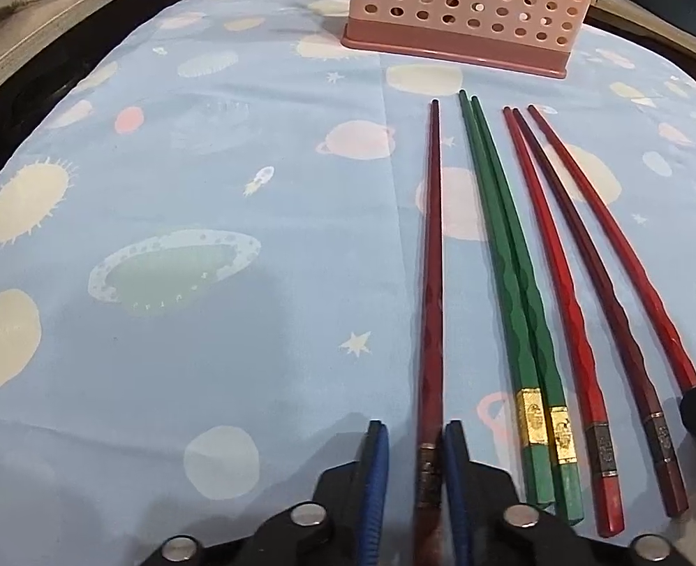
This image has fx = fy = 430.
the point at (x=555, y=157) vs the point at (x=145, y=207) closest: point at (x=145, y=207)
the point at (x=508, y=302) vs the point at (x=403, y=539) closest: point at (x=403, y=539)
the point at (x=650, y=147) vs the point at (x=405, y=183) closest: point at (x=405, y=183)
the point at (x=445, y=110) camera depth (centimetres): 23.9
